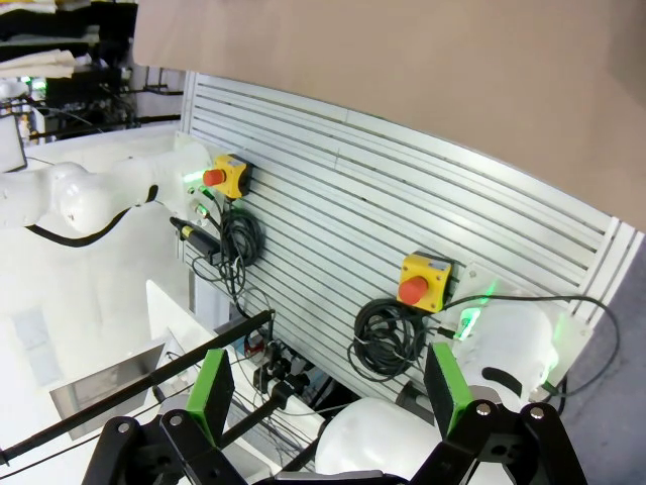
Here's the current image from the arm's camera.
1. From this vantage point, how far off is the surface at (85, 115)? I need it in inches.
99.5 in
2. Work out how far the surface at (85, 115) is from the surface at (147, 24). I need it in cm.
251.6 cm
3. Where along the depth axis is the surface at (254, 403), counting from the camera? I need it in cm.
94.3 cm
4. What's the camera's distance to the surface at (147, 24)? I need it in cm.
69.7 cm
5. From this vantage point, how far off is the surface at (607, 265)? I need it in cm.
43.1 cm
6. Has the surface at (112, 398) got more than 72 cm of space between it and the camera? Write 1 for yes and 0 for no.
0
